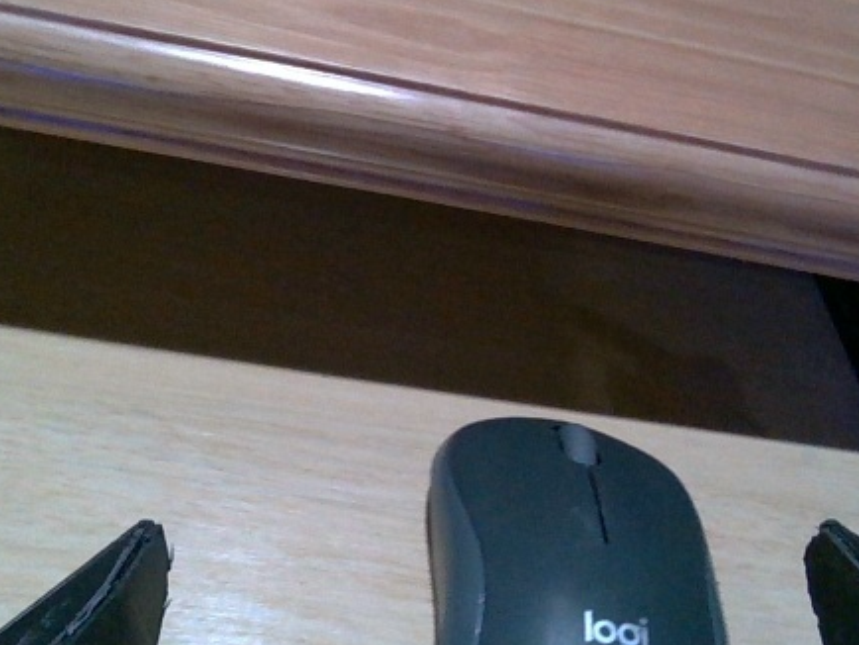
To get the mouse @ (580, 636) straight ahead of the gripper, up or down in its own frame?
down

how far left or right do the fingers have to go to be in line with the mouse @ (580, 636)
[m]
right 0.019 m

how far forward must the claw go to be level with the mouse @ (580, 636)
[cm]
roughly 1.5 cm

